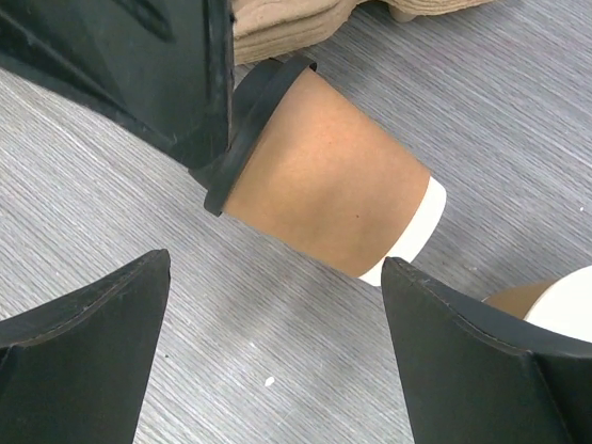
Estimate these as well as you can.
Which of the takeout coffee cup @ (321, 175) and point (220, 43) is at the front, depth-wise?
point (220, 43)
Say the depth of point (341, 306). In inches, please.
roughly 9.5 in
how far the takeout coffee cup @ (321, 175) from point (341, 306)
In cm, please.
roughly 9.7 cm
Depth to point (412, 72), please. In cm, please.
roughly 25.8 cm
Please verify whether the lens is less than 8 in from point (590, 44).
nope
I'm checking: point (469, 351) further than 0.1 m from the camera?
nope
